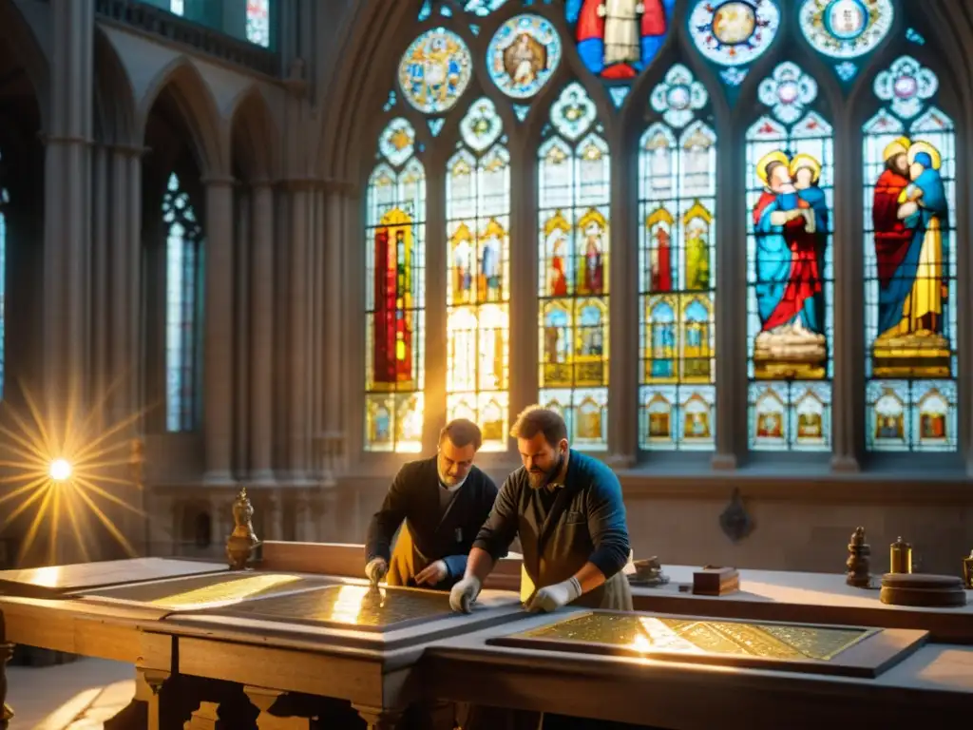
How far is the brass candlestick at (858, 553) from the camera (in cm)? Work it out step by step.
Edge pixels: (858, 526), (858, 587)
Actual size ≈ 29.7 cm
Size in the image = 587 - 526 = 61 px
Focal length ≈ 1280 px
Distance from the camera = focal length * actual size / size in the image = 1280 * 29.7 / 61 = 623.2 cm
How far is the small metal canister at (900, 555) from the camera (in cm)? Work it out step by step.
Edge pixels: (901, 537), (901, 574)
Actual size ≈ 17.2 cm
Size in the image = 574 - 537 = 37 px
Distance from the camera = focal length * actual size / size in the image = 1280 * 17.2 / 37 = 595.0 cm
